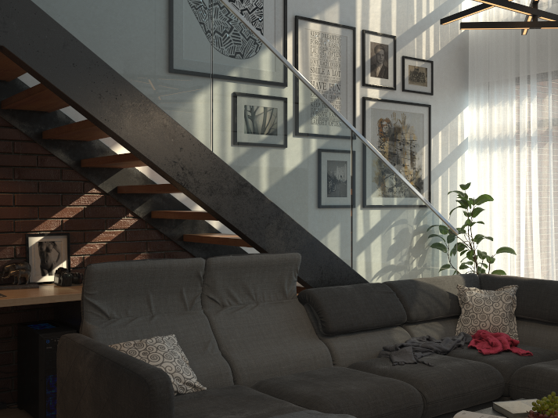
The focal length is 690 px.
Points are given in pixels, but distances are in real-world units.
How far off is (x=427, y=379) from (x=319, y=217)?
1.36 meters

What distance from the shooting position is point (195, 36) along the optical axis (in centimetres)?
389

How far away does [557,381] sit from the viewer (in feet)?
11.3

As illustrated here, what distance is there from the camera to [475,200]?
21.1 feet

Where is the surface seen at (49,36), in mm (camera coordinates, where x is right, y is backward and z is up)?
(-1107, -3396, 834)

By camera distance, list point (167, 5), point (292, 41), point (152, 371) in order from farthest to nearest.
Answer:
point (292, 41) → point (167, 5) → point (152, 371)

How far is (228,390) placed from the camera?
323cm

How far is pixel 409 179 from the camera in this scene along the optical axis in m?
6.48

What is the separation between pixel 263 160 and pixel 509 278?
1.94 meters

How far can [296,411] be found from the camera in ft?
9.44

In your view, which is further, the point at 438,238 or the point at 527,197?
the point at 527,197

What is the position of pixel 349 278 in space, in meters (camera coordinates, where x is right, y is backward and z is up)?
(0.46, -4.50, -0.45)

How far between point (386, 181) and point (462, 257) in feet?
8.42

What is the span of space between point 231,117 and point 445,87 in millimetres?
3420

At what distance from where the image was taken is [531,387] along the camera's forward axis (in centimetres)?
355

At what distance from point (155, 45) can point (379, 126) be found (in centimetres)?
296

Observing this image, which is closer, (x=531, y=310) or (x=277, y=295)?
(x=277, y=295)

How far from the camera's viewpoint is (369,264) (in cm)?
466

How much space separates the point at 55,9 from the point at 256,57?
46.5 inches

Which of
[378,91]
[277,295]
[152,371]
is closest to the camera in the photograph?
[152,371]

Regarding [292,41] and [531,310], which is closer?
[531,310]

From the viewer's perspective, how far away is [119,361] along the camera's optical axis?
2.80 m

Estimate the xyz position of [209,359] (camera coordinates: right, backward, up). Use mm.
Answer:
(-347, -3501, -754)
